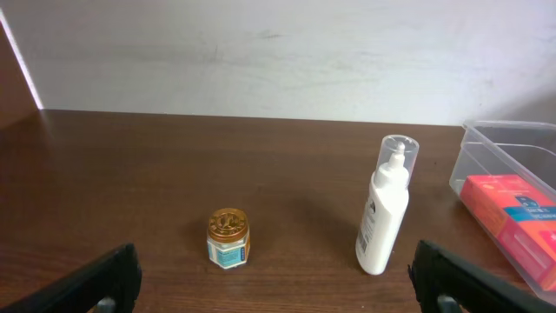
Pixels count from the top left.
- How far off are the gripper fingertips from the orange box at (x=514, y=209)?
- 32.9 centimetres
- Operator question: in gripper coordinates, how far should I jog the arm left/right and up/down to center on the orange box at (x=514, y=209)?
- right by 25.5 centimetres; down by 11.2 centimetres
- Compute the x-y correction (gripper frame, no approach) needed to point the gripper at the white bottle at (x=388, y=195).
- right by 9.3 centimetres; down by 6.2 centimetres
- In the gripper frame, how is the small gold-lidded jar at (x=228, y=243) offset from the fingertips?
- left by 4.7 centimetres; down by 11.8 centimetres; forward by 13.3 centimetres
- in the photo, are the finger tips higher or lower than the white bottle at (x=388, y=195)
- lower
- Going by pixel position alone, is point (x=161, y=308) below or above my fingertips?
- below
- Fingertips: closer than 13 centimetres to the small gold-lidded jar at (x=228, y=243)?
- nope
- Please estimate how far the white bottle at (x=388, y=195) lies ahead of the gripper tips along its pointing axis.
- 13.0 centimetres
